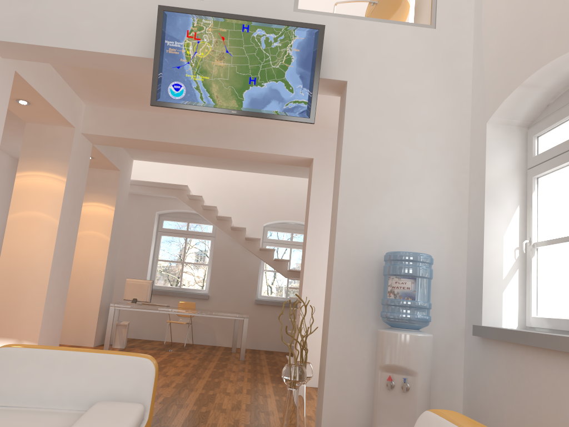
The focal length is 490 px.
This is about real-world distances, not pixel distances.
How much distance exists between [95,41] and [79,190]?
9.93 ft

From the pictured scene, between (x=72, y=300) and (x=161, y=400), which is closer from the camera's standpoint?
(x=161, y=400)

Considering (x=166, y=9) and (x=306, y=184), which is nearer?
(x=166, y=9)

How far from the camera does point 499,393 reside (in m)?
3.39

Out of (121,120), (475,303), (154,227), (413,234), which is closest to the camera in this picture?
(475,303)

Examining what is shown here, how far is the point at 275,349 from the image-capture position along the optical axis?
10.1 metres

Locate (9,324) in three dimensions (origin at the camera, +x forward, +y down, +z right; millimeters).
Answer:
(5951, 1346, -3325)

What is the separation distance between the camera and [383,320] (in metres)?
3.74

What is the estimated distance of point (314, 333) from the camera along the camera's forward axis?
6.36 meters

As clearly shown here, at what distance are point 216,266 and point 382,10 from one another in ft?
22.8

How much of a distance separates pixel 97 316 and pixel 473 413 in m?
6.35

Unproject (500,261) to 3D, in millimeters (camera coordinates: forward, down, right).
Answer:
(3842, 370, 1683)

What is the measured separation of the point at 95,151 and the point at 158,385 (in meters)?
3.78

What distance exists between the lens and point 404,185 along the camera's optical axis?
4.21 metres

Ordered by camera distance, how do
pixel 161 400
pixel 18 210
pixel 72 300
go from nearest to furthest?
pixel 161 400 → pixel 18 210 → pixel 72 300

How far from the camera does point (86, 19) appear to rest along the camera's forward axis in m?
4.28

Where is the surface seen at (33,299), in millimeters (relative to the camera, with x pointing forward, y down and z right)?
(6017, 1048, -3070)

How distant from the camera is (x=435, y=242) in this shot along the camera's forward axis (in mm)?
4147

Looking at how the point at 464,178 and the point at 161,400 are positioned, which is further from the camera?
the point at 161,400

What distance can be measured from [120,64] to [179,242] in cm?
836

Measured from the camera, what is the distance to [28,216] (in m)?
6.18

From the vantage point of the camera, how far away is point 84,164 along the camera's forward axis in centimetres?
687

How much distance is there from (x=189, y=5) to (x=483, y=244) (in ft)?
10.6
